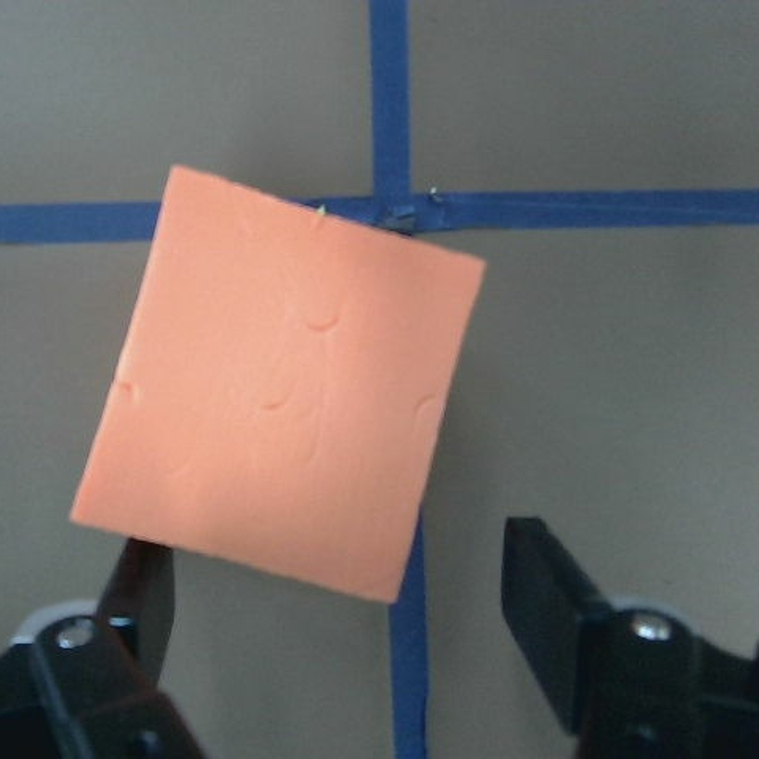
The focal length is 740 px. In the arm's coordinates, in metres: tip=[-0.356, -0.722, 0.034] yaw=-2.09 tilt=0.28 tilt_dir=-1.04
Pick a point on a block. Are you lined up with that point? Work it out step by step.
Block: at (266, 435)
Spot straight below the gripper: (338, 556)
Offset right in the picture ≈ -0.018 m
Offset up in the picture ≈ 0.028 m
Picture right, in the arm's axes = (cos(yaw), sin(yaw)) = (cos(-2.09), sin(-2.09)) = (-0.496, -0.868)
Picture up, in the arm's axes = (-sin(yaw), cos(yaw)) = (0.868, -0.496)
Move = offset right · picture right + offset up · picture up = -0.018 · (-0.496, -0.868) + 0.028 · (0.868, -0.496) = (0.033, 0.002) m
New position = tip + move = (-0.356, -0.722) + (0.033, 0.002) = (-0.323, -0.720) m
Length of the move = √(0.033² + 0.002²) = 0.033 m
Lined up (within 0.02 m)? 0.033 ≥ 0.02, so no
